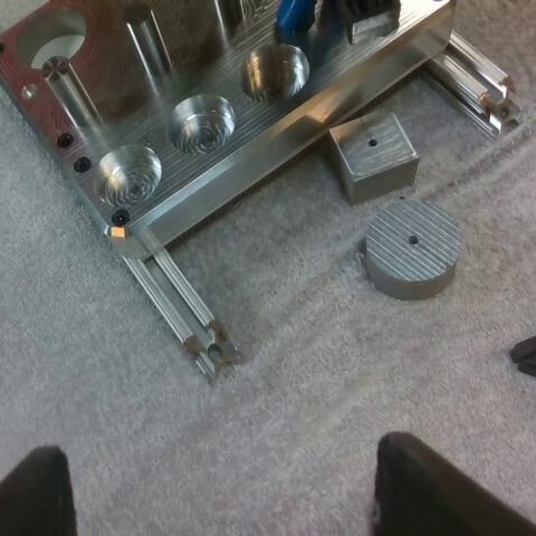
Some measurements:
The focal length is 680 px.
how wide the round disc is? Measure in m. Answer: 0.050 m
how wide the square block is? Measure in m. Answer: 0.043 m
